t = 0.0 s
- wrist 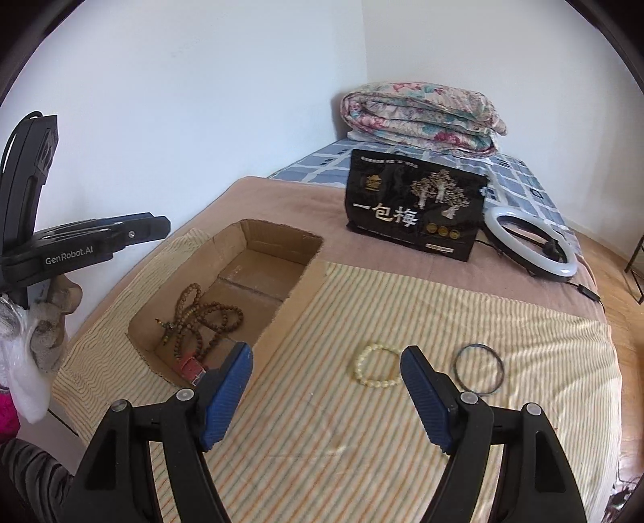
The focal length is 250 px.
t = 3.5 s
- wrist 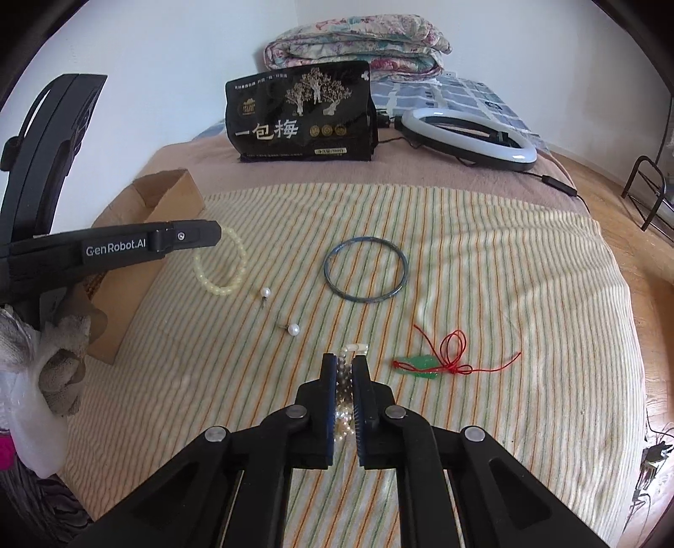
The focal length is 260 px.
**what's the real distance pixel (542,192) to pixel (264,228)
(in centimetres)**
38.0 centimetres

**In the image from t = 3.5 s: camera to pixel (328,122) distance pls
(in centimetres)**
29.7 centimetres

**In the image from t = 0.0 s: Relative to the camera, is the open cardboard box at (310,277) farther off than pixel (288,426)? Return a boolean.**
true

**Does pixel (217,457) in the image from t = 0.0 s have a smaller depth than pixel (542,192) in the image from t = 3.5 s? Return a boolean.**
true

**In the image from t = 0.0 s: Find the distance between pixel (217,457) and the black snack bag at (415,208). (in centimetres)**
43.6 centimetres

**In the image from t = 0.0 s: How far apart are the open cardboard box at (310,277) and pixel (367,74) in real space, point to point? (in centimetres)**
152.2 centimetres

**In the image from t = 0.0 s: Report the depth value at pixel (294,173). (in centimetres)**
73.2 centimetres

